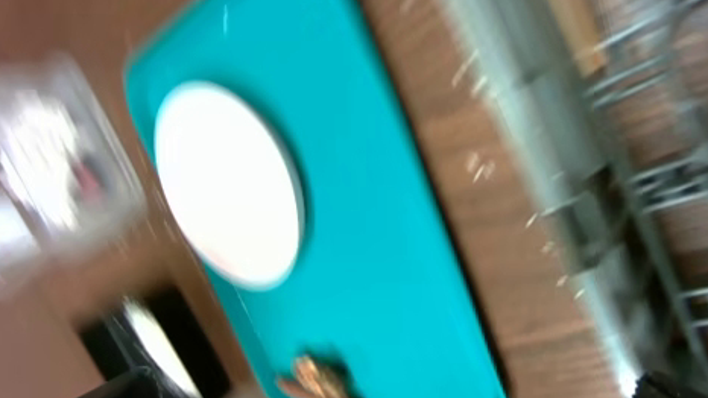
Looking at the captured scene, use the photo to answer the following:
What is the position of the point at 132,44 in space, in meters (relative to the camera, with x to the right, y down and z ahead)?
(-0.217, -0.152, 0.510)

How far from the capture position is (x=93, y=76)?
22.63 inches

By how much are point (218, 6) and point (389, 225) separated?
222 mm

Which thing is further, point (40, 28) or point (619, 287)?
point (40, 28)

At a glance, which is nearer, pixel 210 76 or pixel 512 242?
pixel 512 242

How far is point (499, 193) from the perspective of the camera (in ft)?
1.052

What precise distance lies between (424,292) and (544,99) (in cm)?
20.9

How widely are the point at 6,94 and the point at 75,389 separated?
698 mm

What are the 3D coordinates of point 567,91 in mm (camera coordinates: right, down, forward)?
(101, -51, 226)

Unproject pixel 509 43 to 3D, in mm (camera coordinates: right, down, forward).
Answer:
(66, -66, 205)

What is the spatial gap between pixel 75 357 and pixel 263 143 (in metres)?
0.773

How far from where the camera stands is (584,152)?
8.77 inches

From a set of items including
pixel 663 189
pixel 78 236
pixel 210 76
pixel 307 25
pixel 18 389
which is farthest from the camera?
pixel 18 389

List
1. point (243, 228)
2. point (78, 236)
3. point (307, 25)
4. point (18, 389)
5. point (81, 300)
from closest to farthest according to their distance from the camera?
1. point (307, 25)
2. point (243, 228)
3. point (78, 236)
4. point (81, 300)
5. point (18, 389)

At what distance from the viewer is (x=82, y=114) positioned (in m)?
0.605

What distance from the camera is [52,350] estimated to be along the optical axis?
1014mm

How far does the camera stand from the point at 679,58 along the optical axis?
0.226 metres

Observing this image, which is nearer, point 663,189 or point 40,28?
point 663,189

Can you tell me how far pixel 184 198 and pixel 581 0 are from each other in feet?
1.350

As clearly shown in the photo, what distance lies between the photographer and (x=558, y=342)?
32.9cm

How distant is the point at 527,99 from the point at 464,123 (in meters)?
0.123

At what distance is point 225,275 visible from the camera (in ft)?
1.784

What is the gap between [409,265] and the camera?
0.386m
